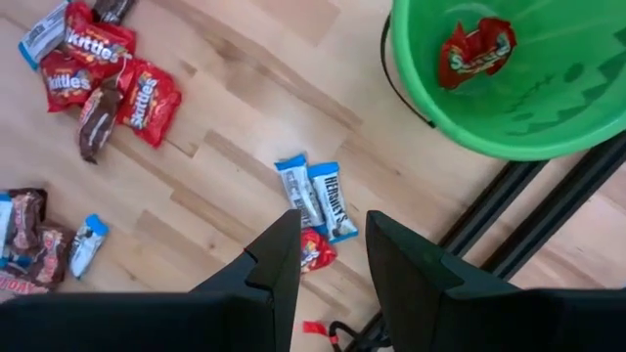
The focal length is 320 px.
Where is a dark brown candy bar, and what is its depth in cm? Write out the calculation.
Pixel: (101, 107)
Opposite edges: (84, 159), (110, 80)
Size in the image = sqrt((110 - 84)^2 + (159 - 80)^2) = 83 px
Physical size: about 9.4 cm
Distance from the camera = focal length * physical size / size in the image = 320 * 9.4 / 83 = 36.2 cm
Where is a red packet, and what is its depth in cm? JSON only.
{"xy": [476, 52], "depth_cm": 29.3}
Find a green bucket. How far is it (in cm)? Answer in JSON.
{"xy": [533, 112], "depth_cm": 24.3}
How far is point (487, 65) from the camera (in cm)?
27.8
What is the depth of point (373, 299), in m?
0.38
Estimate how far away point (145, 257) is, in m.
0.40
